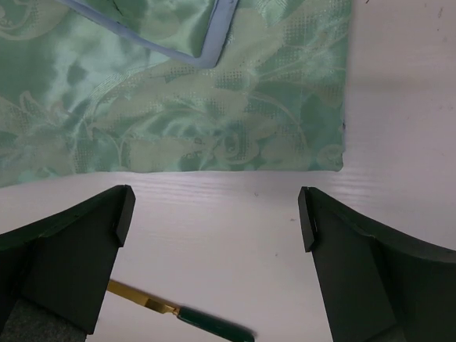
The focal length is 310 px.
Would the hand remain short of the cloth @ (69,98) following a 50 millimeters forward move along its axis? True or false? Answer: True
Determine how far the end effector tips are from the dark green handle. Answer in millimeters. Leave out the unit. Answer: 213
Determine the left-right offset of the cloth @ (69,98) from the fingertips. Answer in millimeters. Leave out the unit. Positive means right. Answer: -116
